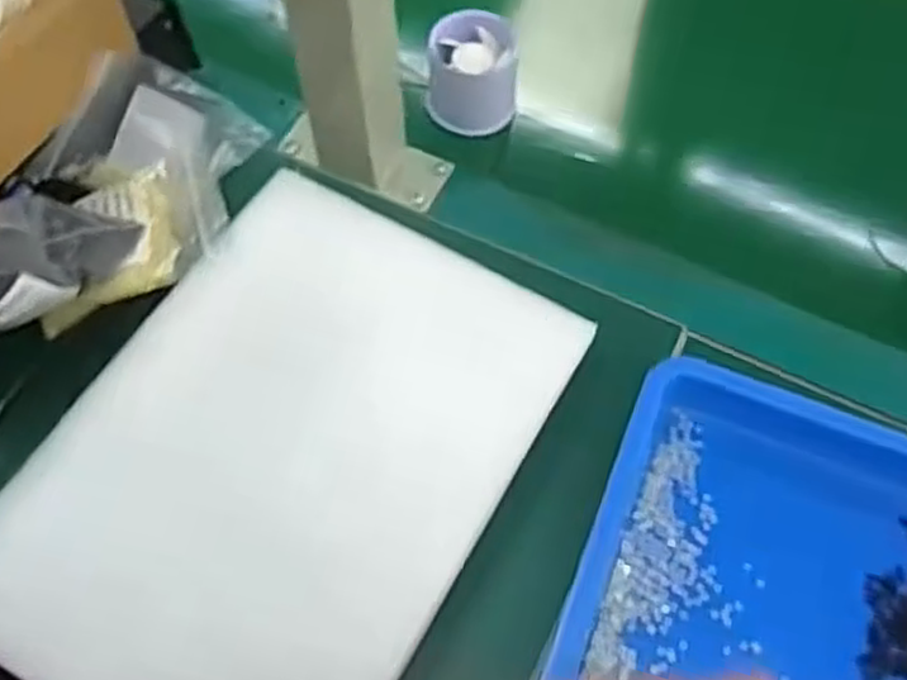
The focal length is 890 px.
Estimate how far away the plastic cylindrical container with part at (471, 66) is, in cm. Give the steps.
Edges: (471, 9), (471, 139)
Physical size ~ 7.8 cm
Size in pixels = 139 - 9 = 130 px
Distance = focal length * physical size / size in pixels = 890 * 7.8 / 130 = 53.4 cm
